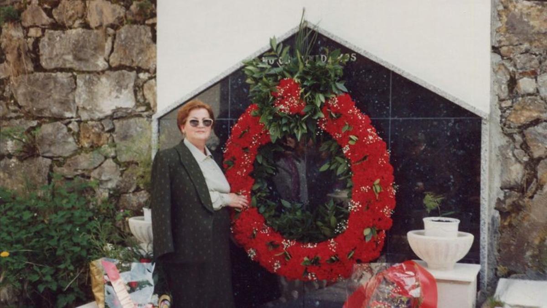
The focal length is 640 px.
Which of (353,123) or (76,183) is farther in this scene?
(76,183)

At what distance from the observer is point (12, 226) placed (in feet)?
16.0

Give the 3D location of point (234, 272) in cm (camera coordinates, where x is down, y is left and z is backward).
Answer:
(85, 28, -460)

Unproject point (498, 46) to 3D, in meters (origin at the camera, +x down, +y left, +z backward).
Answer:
(-0.71, -1.48, -4.23)

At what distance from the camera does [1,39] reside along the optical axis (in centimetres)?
559

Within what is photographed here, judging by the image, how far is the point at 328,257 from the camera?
4055 mm

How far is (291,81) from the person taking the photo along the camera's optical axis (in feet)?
13.8

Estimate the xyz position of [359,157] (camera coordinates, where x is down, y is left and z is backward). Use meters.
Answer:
(0.02, -0.55, -4.09)

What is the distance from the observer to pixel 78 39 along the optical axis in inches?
208

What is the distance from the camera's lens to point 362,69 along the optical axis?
173 inches

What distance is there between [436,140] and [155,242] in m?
1.92

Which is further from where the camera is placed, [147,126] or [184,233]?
[147,126]

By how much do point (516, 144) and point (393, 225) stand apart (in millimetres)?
960

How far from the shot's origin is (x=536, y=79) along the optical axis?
13.6 feet

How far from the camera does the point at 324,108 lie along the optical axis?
165 inches

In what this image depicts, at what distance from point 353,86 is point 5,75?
3089 mm

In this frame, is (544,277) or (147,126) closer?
(544,277)

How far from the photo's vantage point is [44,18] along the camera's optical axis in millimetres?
5406

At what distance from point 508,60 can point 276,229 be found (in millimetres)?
1886

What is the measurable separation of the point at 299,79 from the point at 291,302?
154cm

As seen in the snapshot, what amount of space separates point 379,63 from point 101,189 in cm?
247
